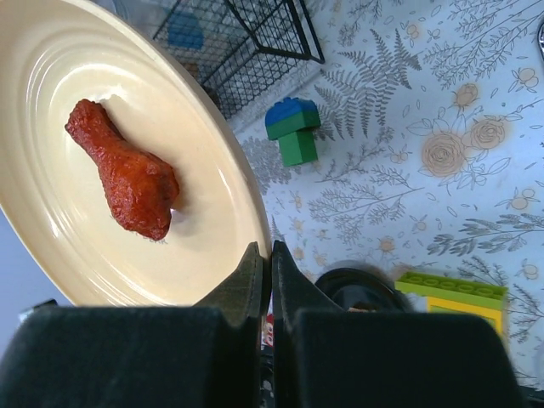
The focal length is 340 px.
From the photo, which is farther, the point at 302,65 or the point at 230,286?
the point at 302,65

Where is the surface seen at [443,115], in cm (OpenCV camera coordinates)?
(16.3, -8.8, 31.5)

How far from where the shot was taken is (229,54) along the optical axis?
45.0 cm

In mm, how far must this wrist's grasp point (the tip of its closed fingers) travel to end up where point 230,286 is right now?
58

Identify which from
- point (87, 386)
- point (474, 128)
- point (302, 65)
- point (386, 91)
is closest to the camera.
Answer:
point (87, 386)

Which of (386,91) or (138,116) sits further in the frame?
(386,91)

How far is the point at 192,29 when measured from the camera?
381mm

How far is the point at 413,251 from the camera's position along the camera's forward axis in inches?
14.29

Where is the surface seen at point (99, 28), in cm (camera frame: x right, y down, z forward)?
(-6.9, -7.1, 13.1)

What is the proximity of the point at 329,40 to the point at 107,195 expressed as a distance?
32.8 cm

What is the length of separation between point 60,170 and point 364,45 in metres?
0.313

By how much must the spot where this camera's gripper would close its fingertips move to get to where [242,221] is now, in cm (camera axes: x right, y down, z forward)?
(-1.2, -1.3, 0.0)

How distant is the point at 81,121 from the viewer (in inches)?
6.08

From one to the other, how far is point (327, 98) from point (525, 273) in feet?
0.883

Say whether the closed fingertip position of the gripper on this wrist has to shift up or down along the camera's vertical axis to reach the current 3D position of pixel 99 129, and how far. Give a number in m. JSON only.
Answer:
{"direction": "up", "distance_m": 0.056}

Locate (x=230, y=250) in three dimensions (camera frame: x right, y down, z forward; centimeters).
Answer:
(-2.0, 2.1, 16.4)

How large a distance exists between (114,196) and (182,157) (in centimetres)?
3.5

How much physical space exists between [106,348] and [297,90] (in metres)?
0.430

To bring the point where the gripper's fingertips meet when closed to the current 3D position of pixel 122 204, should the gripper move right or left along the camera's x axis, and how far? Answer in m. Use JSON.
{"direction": "left", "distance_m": 0.064}

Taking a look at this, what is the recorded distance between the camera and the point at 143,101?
147 mm

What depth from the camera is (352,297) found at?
0.426 meters

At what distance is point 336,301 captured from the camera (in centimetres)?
44.4

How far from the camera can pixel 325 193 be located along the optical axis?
1.406ft

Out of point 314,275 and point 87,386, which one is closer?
point 87,386

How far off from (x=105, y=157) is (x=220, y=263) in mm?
74

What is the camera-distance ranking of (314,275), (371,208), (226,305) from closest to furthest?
1. (226,305)
2. (371,208)
3. (314,275)

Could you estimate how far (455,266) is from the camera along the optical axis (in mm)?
336
